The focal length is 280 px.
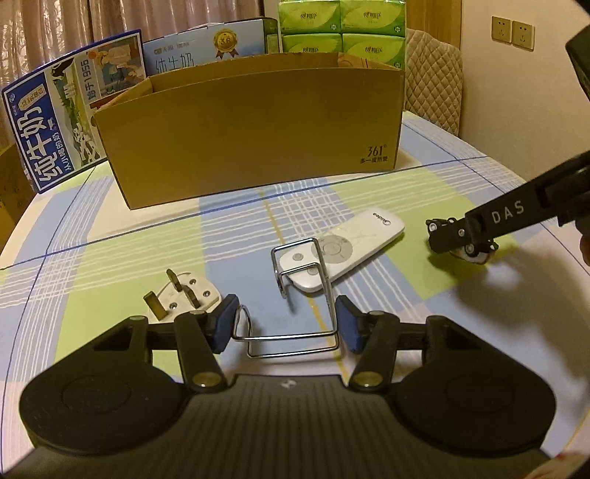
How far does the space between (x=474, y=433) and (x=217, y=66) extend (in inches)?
18.90

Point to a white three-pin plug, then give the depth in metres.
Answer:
(184, 291), 0.166 metres

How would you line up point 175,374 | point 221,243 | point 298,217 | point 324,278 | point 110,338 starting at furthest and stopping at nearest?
point 298,217
point 221,243
point 324,278
point 175,374
point 110,338

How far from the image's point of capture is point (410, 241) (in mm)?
225

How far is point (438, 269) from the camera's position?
198 mm

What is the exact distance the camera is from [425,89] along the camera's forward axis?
0.67 meters

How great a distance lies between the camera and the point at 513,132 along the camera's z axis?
606mm

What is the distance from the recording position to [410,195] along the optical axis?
27.9cm

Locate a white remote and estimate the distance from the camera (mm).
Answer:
[354, 240], 211 mm

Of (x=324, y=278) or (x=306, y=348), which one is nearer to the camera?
(x=306, y=348)

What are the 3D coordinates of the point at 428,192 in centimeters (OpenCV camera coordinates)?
(16.0, -4.7, 28.2)

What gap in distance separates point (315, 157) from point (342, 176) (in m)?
0.04

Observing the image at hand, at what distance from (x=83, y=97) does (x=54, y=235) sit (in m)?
0.24

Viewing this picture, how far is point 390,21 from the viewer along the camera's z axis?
38.6cm

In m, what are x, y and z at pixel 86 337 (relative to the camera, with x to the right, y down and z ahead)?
(-0.160, 0.082, 0.163)

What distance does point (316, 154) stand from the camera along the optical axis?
11.42 inches

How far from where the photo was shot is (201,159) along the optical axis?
267 mm

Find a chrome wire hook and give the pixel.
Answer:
[292,338]

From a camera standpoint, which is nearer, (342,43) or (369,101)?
(369,101)

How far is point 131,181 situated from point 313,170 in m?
0.21
